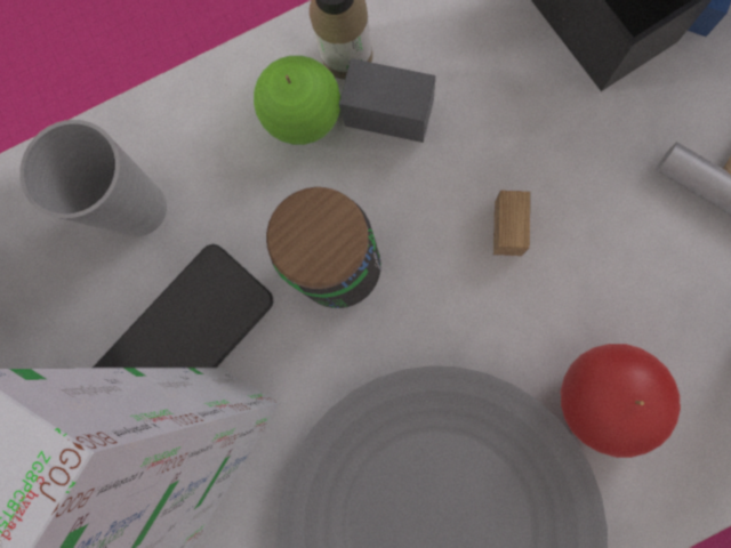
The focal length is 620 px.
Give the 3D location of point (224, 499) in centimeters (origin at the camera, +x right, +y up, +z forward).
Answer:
(-11.2, -18.0, 49.8)

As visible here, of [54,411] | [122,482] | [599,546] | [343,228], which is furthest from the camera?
[599,546]

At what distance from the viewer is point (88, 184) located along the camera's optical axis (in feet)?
1.652

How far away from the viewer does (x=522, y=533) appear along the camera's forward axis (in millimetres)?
473

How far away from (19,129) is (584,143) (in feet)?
4.414

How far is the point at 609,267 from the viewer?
502 millimetres

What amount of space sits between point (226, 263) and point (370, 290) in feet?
0.406

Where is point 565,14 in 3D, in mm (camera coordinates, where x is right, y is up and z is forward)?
(165, 213, 504)

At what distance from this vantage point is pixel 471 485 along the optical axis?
1.578 ft

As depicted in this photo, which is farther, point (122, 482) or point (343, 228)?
point (343, 228)

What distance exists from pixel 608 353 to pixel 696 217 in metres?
0.158

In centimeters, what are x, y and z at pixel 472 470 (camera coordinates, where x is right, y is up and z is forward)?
(8.4, -15.4, 48.3)

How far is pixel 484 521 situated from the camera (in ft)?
1.563

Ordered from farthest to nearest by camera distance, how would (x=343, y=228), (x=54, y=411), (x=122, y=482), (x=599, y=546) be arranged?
(x=599, y=546) > (x=343, y=228) > (x=122, y=482) > (x=54, y=411)

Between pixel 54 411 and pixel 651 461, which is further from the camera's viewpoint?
pixel 651 461

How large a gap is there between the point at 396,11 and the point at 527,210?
220mm

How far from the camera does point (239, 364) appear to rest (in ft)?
1.685

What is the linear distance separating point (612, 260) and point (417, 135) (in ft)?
0.627

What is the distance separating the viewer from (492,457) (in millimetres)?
483

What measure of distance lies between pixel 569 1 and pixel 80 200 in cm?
41.8

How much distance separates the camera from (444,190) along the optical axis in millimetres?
522

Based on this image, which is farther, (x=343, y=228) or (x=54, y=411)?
(x=343, y=228)

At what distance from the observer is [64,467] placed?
0.212 metres
